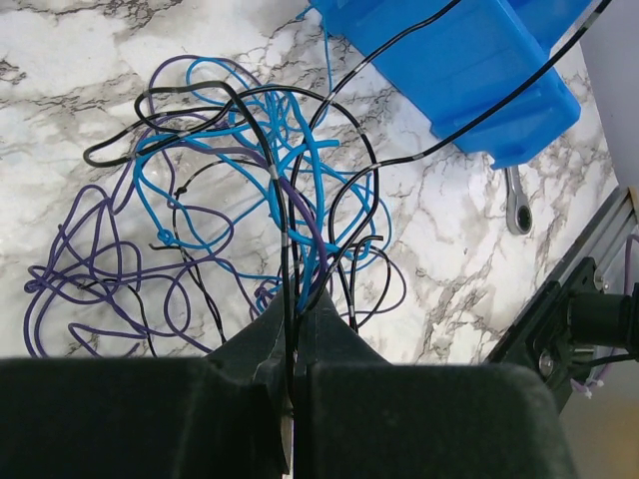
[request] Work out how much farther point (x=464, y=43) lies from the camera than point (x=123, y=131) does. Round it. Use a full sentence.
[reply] Compared with point (x=123, y=131), point (x=464, y=43) is farther from the lens by 2 in.
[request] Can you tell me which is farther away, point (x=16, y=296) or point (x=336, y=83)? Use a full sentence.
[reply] Of the pair point (x=16, y=296) and point (x=336, y=83), the one farther out is point (x=336, y=83).
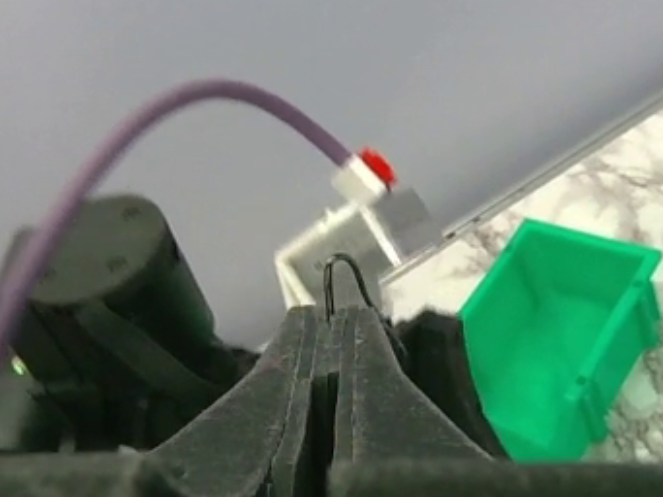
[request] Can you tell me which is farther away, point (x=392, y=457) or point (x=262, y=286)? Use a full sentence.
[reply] Of the pair point (x=392, y=457) and point (x=262, y=286), the one farther out is point (x=262, y=286).
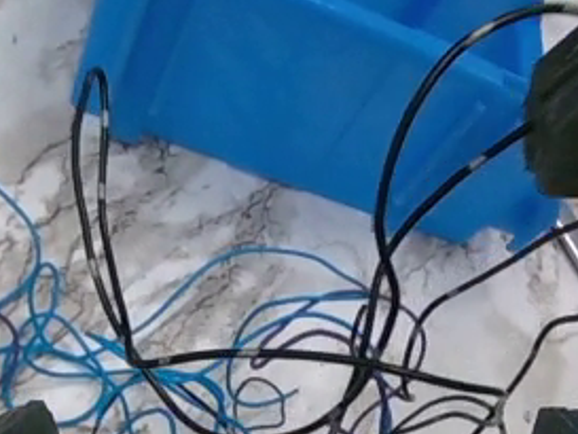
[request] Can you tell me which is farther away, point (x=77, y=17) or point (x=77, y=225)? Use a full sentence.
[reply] Of the pair point (x=77, y=17) and point (x=77, y=225), the one farther out is point (x=77, y=17).
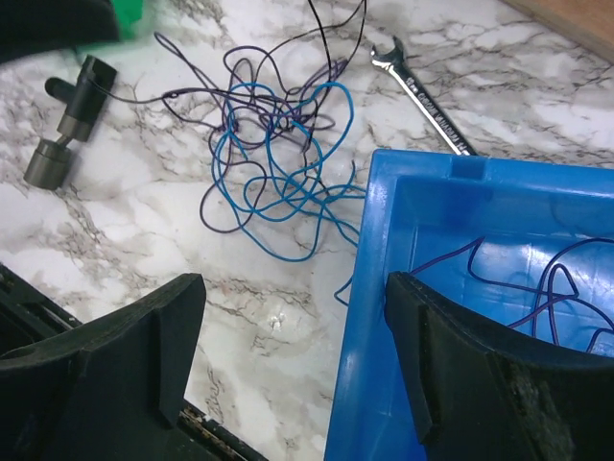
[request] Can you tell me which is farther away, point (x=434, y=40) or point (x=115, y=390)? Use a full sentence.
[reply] Of the pair point (x=434, y=40) and point (x=115, y=390), the one farther out is point (x=434, y=40).
